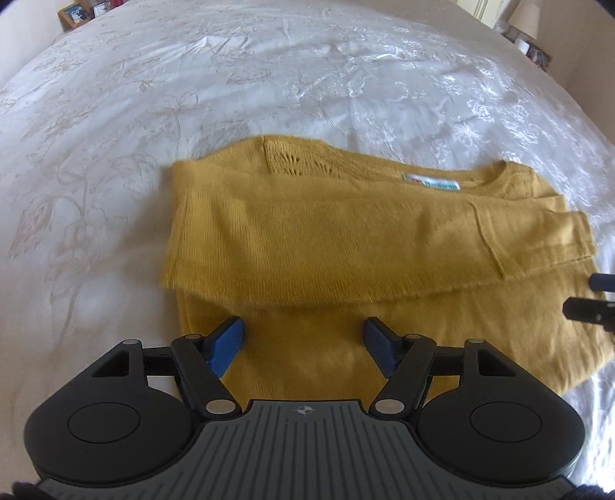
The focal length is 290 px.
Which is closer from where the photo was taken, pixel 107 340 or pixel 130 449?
pixel 130 449

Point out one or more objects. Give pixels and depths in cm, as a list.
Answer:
- bedspread [268, 77]: 28.1 cm

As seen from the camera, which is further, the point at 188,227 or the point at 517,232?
the point at 517,232

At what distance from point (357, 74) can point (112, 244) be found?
337 millimetres

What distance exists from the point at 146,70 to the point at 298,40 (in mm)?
243

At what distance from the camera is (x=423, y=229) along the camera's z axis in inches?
7.39

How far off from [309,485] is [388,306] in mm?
128

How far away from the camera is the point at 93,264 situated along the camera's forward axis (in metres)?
0.15

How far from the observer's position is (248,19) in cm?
42.5

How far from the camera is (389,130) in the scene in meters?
0.25

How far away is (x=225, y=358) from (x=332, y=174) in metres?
0.16

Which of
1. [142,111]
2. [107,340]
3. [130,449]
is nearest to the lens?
[130,449]

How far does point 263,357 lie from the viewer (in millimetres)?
141

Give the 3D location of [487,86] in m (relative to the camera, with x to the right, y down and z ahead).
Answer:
(0.360, -0.338, 0.406)

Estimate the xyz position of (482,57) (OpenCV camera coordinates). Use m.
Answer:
(0.497, -0.560, 0.537)

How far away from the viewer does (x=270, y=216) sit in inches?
7.21

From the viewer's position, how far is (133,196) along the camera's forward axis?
17.9cm

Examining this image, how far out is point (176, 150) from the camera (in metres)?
0.20
